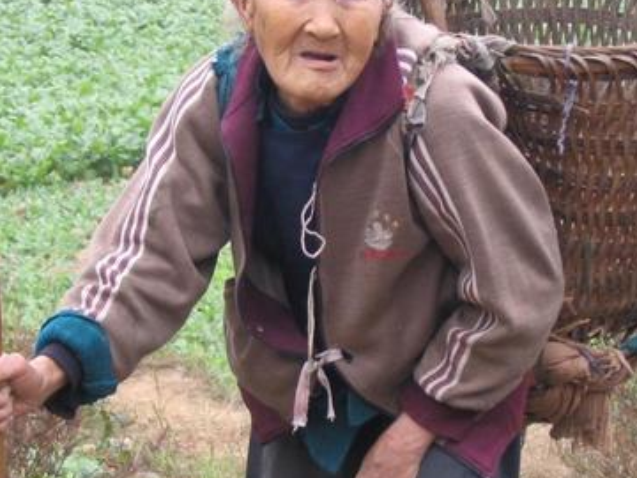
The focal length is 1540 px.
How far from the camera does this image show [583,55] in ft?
9.23

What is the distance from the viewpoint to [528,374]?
113 inches

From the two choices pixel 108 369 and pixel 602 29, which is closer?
pixel 108 369

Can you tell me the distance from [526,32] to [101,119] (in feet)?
34.7

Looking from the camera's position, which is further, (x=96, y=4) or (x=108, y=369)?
(x=96, y=4)

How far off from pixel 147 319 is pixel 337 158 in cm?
44

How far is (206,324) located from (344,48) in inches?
215

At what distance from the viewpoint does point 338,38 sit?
103 inches

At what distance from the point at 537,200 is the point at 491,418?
1.33 feet

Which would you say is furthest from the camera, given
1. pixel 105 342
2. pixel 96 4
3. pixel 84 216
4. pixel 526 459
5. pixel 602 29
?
pixel 96 4

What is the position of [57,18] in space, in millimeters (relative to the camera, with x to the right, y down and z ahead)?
(-3706, -3128, 21893)

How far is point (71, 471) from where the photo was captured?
4881 mm

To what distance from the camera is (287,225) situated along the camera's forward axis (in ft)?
9.18

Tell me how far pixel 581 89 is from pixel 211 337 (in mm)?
5089

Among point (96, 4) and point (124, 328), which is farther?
point (96, 4)

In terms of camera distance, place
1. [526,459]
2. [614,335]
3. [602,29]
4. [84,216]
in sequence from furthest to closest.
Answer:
[84,216], [526,459], [602,29], [614,335]

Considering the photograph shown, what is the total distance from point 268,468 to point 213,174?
0.64m

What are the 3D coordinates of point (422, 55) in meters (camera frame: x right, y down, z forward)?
(0.18, -0.31, 2.67)

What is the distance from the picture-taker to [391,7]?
2.76 metres

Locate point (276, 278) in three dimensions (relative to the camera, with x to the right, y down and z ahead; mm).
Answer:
(-78, 74, 2883)

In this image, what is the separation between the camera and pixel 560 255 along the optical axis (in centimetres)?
280

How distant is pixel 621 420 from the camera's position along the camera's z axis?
4721 millimetres

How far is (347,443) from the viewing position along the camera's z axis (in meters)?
2.90
